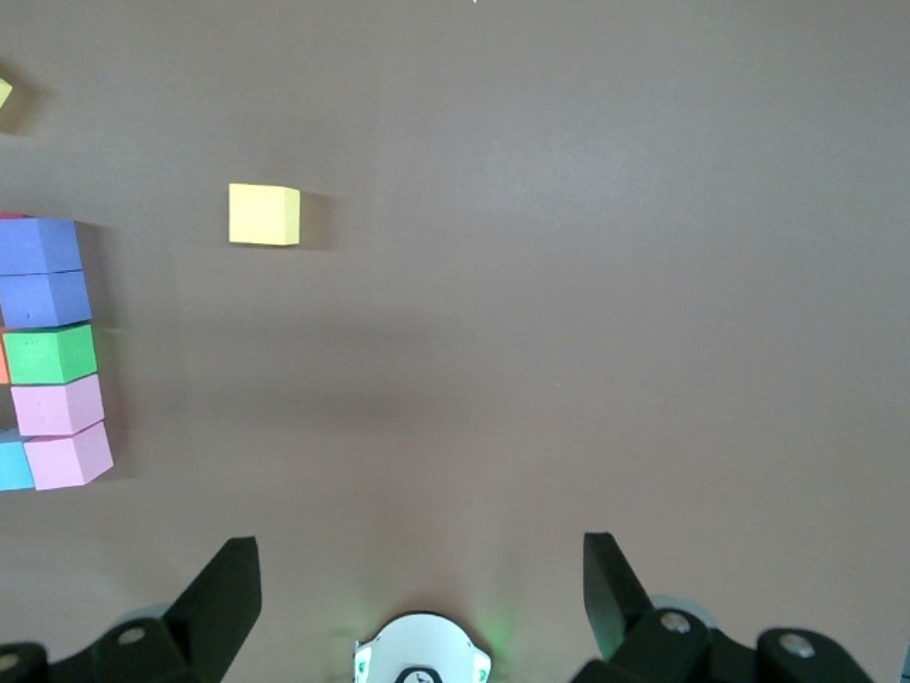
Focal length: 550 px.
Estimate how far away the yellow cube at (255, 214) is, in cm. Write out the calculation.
True size ≈ 7.5 cm
Edge pixels: (229, 214), (299, 214)
Size in pixels = 299 - 229 = 70 px
Distance from the camera = focal length × true size / size in pixels = 550 × 7.5 / 70 = 58.9 cm
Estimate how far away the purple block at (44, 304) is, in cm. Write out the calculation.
True size ≈ 5.7 cm
Edge pixels: (43, 274), (46, 326)
Size in pixels = √((46 - 43)² + (326 - 274)²) = 52 px
Distance from the camera = focal length × true size / size in pixels = 550 × 5.7 / 52 = 60.3 cm
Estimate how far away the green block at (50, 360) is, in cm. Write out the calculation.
True size ≈ 6.3 cm
Edge pixels: (47, 329), (53, 383)
Size in pixels = √((53 - 47)² + (383 - 329)²) = 54 px
Distance from the camera = focal length × true size / size in pixels = 550 × 6.3 / 54 = 64.2 cm
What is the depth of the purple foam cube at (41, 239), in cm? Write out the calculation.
True size ≈ 6.1 cm
Edge pixels: (41, 218), (41, 273)
Size in pixels = 273 - 218 = 55 px
Distance from the camera = focal length × true size / size in pixels = 550 × 6.1 / 55 = 61.0 cm
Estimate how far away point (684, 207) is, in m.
0.65
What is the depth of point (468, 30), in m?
0.61
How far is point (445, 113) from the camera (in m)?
0.63
